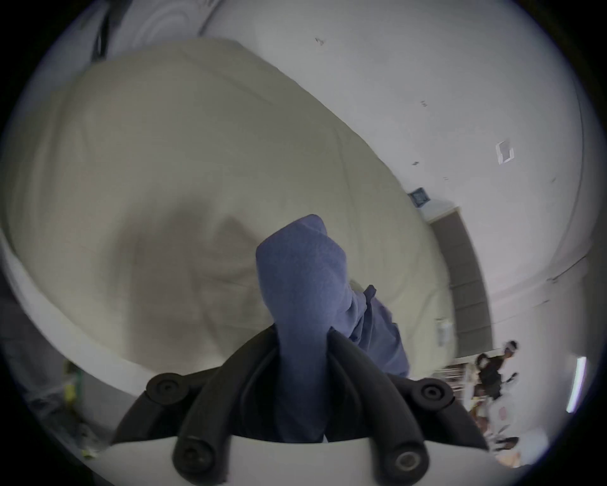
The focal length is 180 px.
- pixel <382, 158> depth estimate: 41.0 inches
- nearer the camera, pixel <168, 144> or pixel <229, 111>: pixel <168, 144>
- pixel <361, 365> camera distance: 2.3 inches
- far object pixel <288, 218> vs pixel <393, 128>: pixel <393, 128>
- sensor-to-pixel <412, 180> distance: 44.2 inches
- point-to-point distance pixel <393, 128>–pixel <229, 111>: 39.3 inches
